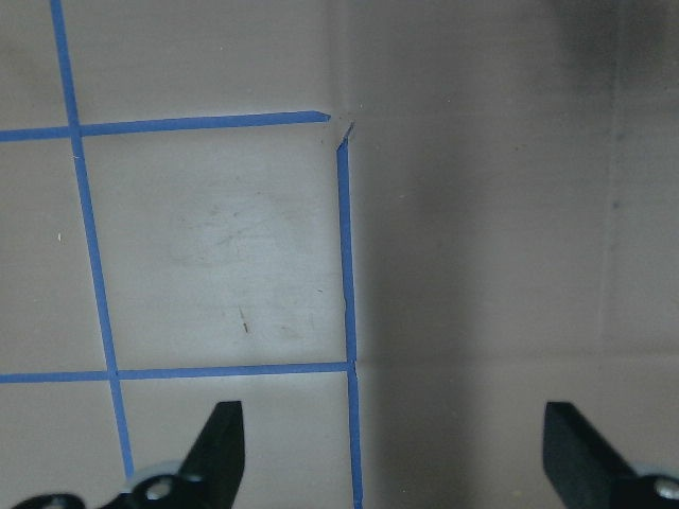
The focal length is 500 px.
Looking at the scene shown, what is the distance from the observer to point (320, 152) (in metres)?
0.44

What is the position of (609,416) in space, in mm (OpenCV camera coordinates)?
(261, 163, 494)

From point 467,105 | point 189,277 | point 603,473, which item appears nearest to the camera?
point 603,473

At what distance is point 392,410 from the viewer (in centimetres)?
49.6

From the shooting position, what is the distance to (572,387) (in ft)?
1.60

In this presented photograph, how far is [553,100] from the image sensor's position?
42.8cm

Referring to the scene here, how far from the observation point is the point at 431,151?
0.44m

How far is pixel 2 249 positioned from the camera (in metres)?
0.47

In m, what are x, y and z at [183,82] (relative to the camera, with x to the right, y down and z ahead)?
(-0.143, -0.149, 0.430)

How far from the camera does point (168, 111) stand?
436mm

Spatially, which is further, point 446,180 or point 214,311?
point 214,311

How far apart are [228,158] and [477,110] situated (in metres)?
0.22

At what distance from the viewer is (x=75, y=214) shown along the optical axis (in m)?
0.46

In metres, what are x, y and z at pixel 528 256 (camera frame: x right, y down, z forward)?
(0.167, 0.002, 0.458)

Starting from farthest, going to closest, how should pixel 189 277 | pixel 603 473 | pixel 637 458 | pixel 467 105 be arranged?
pixel 637 458 → pixel 189 277 → pixel 467 105 → pixel 603 473

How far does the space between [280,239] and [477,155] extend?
0.19 metres

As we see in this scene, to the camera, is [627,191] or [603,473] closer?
[603,473]

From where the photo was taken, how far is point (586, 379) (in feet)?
1.59

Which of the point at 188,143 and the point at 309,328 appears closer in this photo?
the point at 188,143

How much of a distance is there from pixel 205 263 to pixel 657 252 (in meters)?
0.42

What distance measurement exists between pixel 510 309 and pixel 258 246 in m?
0.24

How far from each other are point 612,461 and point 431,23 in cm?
39.3

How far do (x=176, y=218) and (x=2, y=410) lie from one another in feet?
0.91
